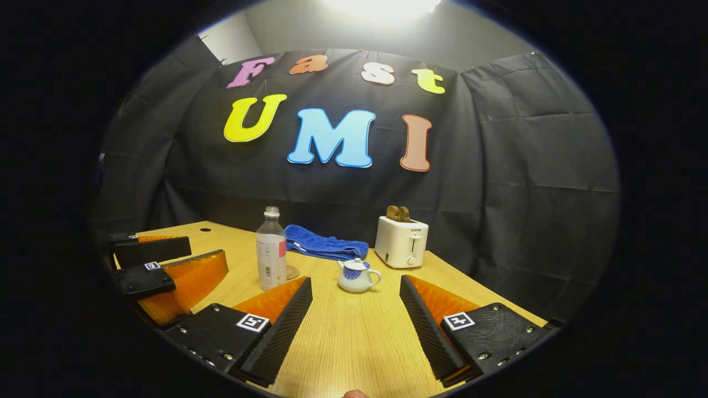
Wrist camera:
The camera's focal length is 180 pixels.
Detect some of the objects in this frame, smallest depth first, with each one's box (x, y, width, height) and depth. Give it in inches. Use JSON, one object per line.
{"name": "clear plastic bottle", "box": [256, 206, 31, 85], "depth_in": 11.4}
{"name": "blue and white teapot", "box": [337, 258, 45, 35], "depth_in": 14.2}
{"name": "white toaster", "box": [374, 216, 55, 52], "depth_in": 20.2}
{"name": "colorful letter cutout", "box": [224, 94, 63, 48], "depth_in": 24.5}
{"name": "blue towel", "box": [285, 224, 83, 36], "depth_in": 25.2}
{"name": "colorful letter cutout", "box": [287, 108, 89, 59], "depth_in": 27.5}
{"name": "colorful letter cutout", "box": [361, 62, 34, 23], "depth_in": 29.1}
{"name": "colorful letter cutout", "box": [400, 114, 32, 58], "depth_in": 29.4}
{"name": "colorful letter cutout", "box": [412, 69, 33, 25], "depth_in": 29.8}

